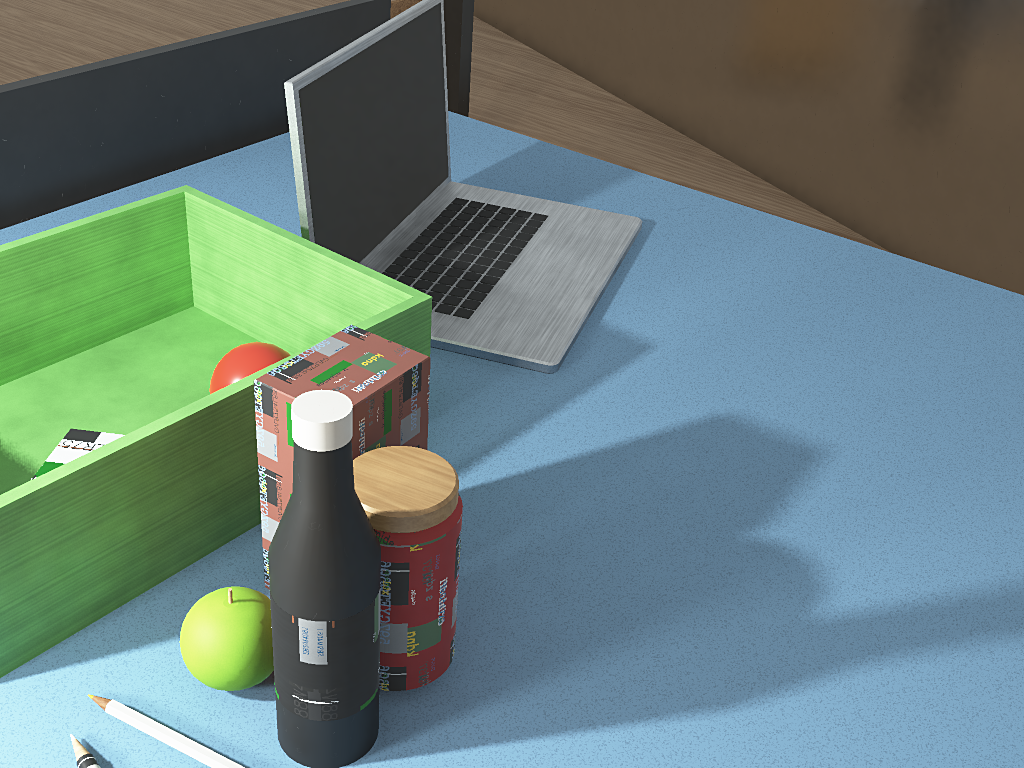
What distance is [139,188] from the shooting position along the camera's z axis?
53.64 inches

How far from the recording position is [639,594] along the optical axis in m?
0.83

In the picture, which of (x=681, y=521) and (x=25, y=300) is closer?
(x=681, y=521)

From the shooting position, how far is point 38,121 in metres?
1.27

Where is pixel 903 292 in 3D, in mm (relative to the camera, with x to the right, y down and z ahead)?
(416, -97, 1268)

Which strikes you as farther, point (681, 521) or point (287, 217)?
point (287, 217)

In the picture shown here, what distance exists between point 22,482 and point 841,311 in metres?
0.79

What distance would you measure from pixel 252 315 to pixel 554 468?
0.32 m

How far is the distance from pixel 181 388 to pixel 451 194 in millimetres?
478

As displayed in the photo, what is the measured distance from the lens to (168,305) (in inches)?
43.60

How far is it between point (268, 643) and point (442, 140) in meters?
0.79

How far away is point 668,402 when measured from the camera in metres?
1.05

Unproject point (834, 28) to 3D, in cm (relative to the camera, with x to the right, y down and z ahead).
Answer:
(85.8, -94.6, 317.4)

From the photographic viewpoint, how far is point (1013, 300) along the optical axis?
126.9 centimetres

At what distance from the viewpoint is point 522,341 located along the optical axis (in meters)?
1.10

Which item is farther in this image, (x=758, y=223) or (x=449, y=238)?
(x=758, y=223)

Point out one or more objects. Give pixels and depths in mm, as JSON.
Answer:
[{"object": "jar", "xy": [413, 559], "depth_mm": 681}]

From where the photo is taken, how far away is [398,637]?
0.71 meters
